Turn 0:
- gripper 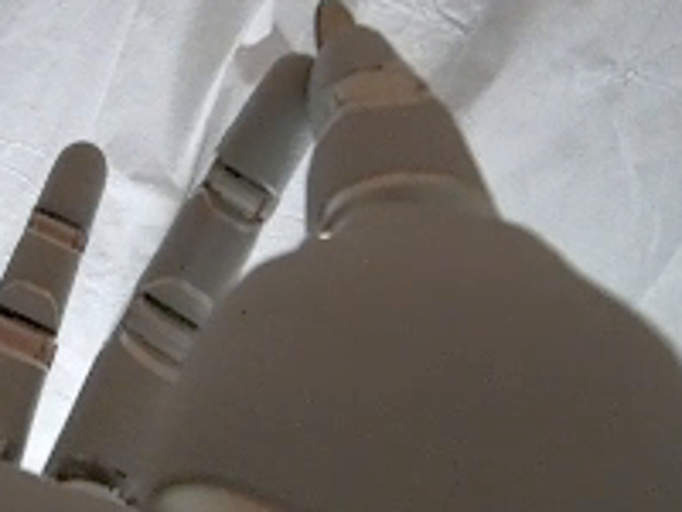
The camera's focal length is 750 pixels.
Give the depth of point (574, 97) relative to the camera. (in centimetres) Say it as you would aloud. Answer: Ninety-eight centimetres
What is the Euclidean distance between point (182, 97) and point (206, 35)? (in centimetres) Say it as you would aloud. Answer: Six centimetres
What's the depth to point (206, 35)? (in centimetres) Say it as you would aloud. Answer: Seventy-five centimetres
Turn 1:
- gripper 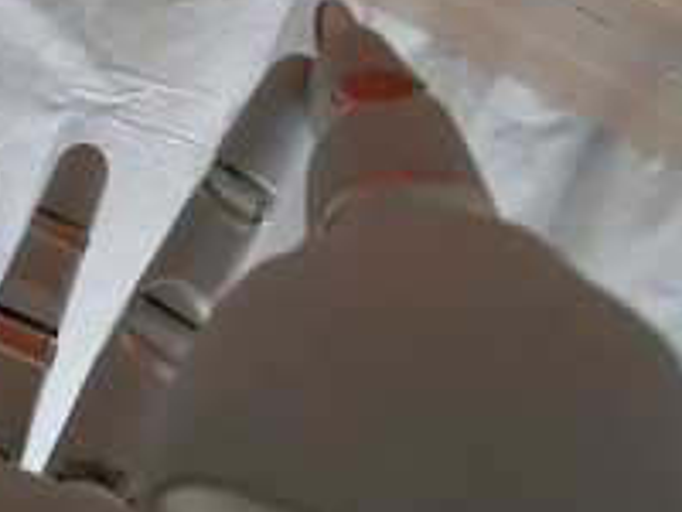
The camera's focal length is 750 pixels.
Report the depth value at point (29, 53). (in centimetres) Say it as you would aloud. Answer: Sixty-five centimetres
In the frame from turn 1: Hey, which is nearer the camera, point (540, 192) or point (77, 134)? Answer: Point (77, 134)
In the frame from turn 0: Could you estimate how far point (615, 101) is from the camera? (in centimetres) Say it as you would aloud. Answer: One hundred one centimetres
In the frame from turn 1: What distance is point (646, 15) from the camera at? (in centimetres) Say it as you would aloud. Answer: Fifty-one centimetres
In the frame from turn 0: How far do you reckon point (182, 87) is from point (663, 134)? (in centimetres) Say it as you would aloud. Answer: Fifty-eight centimetres
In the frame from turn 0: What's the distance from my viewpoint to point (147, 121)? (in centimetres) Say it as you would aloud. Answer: Seventy-eight centimetres
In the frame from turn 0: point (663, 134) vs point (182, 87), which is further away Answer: Point (663, 134)
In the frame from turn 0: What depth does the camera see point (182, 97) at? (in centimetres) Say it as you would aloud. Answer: Seventy-eight centimetres
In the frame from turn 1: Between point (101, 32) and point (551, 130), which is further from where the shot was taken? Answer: Point (551, 130)
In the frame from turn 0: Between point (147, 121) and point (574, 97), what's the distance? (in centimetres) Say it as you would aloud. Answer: Forty-eight centimetres
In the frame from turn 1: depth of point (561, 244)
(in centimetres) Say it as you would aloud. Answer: Ninety-five centimetres
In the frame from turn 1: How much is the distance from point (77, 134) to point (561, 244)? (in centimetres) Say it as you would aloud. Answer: Fifty-four centimetres
